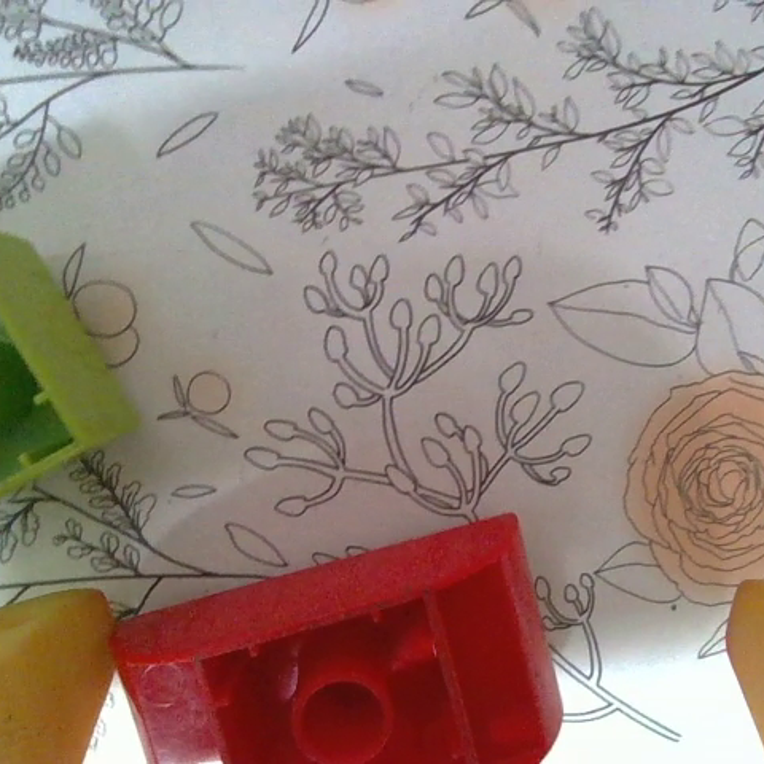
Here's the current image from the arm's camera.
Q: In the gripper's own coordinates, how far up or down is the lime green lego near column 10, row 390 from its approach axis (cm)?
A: 3.6 up
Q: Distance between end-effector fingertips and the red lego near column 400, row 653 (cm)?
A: 1.0
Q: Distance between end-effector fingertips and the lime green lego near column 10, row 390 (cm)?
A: 6.6
